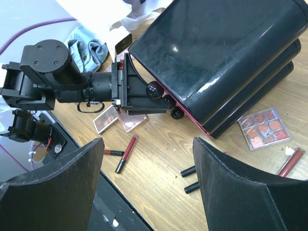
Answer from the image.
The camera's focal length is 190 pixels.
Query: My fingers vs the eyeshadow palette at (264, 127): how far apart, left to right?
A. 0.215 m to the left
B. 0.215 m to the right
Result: B
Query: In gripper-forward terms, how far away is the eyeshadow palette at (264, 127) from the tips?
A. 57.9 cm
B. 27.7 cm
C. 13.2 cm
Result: C
